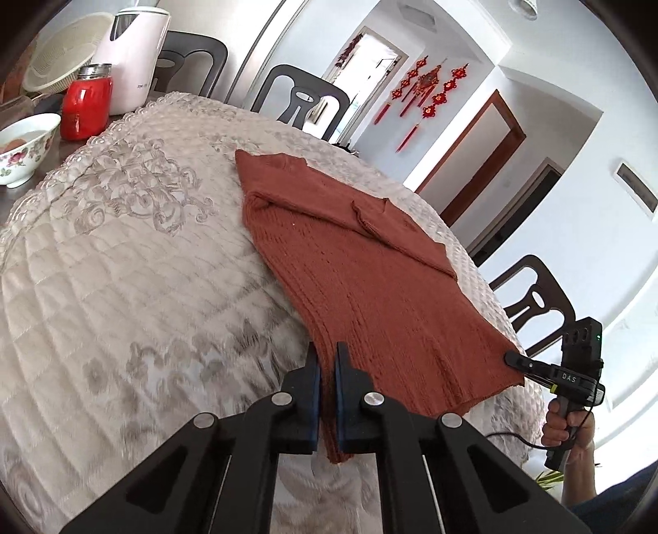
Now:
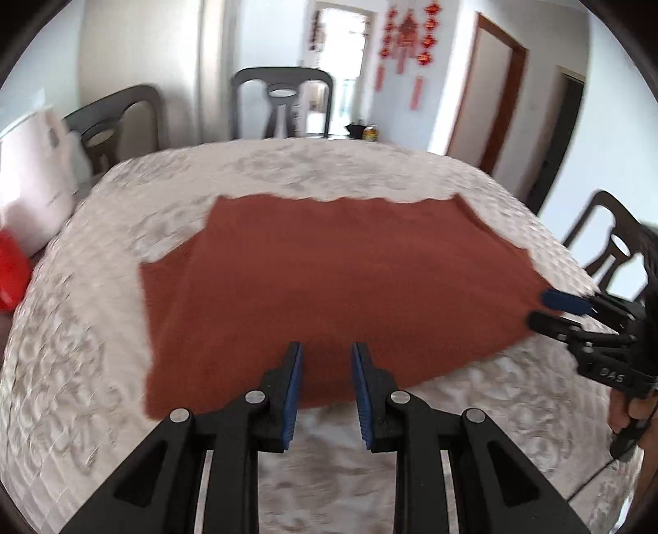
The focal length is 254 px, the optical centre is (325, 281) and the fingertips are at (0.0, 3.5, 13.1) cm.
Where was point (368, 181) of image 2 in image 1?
[355, 179]
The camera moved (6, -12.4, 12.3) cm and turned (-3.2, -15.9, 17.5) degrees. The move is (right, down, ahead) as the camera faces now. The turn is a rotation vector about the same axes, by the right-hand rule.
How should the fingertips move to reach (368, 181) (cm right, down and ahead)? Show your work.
In image 1: (355, 179)
Lens distortion: too large to triangulate
Estimated depth ≈ 30.8 cm
Right of the camera ≈ 5.6 cm
Down from the camera ≈ -13.1 cm
Offset = (right, down, depth) - fingertips = (5.6, -13.1, 30.8) - (0.0, 3.5, 13.1) = (5.6, -16.6, 17.7) cm
Between the fingers? no
